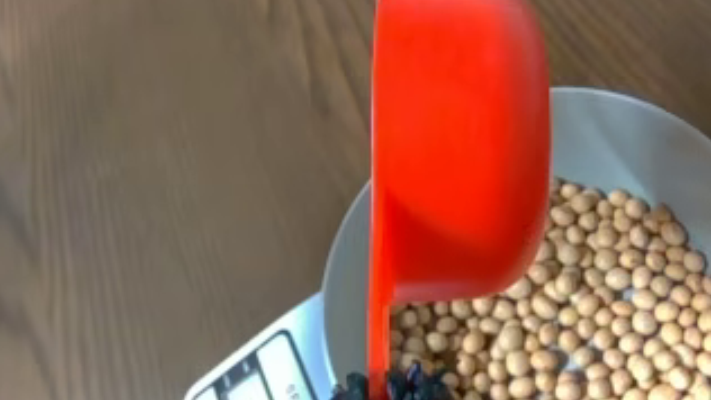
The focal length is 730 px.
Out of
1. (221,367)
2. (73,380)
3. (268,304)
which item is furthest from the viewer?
(73,380)

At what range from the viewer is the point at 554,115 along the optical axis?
217 millimetres

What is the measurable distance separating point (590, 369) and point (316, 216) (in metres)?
0.163

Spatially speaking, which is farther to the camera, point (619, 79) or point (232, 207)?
point (232, 207)

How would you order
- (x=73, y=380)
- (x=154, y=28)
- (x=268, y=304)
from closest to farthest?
1. (x=268, y=304)
2. (x=73, y=380)
3. (x=154, y=28)

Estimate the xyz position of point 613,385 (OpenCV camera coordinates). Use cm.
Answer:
(7.3, 5.2, 20.5)

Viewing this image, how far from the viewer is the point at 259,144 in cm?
38.0

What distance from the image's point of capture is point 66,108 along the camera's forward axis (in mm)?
471

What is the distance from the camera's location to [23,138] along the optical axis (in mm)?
477

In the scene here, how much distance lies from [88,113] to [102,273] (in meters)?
0.124

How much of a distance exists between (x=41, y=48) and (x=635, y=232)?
1.467ft

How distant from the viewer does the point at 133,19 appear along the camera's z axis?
48.7 cm

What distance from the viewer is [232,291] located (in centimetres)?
34.3

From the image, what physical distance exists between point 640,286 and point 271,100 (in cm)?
23.4

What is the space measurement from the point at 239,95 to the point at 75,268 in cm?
12.9

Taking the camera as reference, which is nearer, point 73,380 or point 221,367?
point 221,367

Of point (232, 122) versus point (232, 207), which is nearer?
point (232, 207)

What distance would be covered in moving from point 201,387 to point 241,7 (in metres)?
0.238

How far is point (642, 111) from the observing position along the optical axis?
0.200m

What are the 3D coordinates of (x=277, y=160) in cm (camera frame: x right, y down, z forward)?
(-3.9, -2.0, 36.9)

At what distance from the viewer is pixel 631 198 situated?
22.6cm

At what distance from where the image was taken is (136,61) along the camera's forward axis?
0.462 m

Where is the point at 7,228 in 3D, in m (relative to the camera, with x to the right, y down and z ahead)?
(-0.207, 0.017, 0.439)
